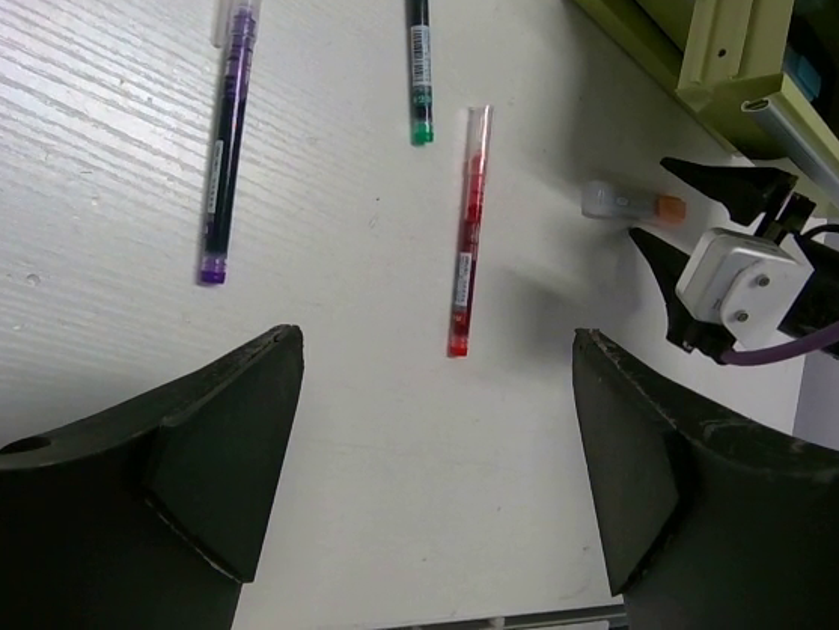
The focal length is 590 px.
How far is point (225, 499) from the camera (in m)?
0.102
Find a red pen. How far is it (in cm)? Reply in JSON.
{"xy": [478, 124], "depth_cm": 33.7}
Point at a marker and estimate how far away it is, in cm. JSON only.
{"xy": [237, 23], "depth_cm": 24.1}
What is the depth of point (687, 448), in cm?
7.5
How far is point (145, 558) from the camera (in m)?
0.077
